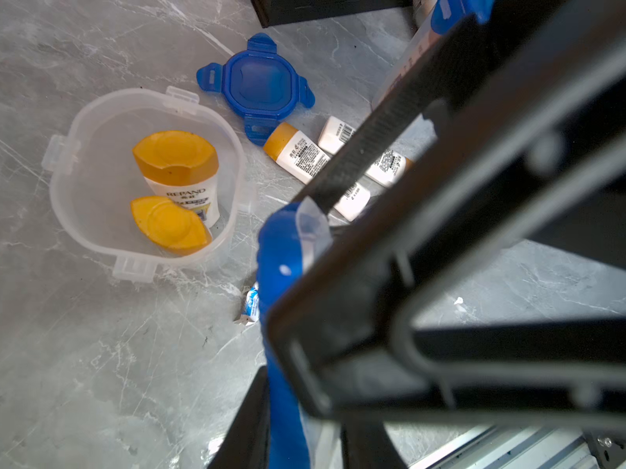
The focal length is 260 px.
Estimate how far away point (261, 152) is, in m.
0.283
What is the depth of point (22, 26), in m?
0.245
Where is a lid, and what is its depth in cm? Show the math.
Location: (259, 82)
Endpoints: (231, 57), (283, 119)
Size in the image = sqrt((283 - 231)^2 + (119 - 57)^2) = 81 px
Physical size: about 8.7 cm
Depth = focal length * physical size / size in the image = 260 * 8.7 / 81 = 27.9 cm
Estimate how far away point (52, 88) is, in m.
0.242
